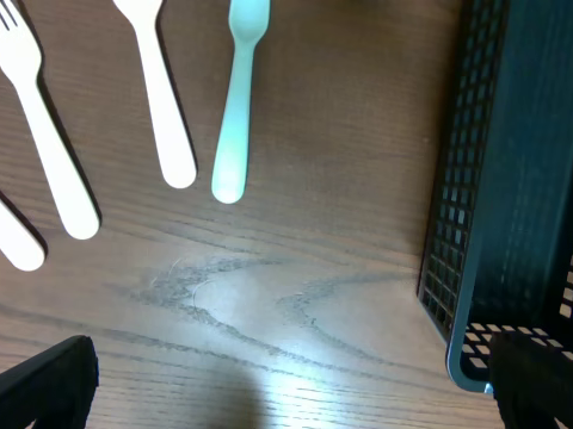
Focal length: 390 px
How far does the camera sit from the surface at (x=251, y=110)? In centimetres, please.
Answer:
The camera is 26.4 centimetres from the surface at (x=251, y=110).
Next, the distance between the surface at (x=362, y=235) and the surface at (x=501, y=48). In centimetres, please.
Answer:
The distance is about 14.5 centimetres.
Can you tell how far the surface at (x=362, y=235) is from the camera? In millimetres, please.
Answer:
Looks like 279 millimetres.
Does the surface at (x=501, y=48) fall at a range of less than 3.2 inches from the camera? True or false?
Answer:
false
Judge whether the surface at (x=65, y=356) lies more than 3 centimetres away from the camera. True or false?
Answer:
true
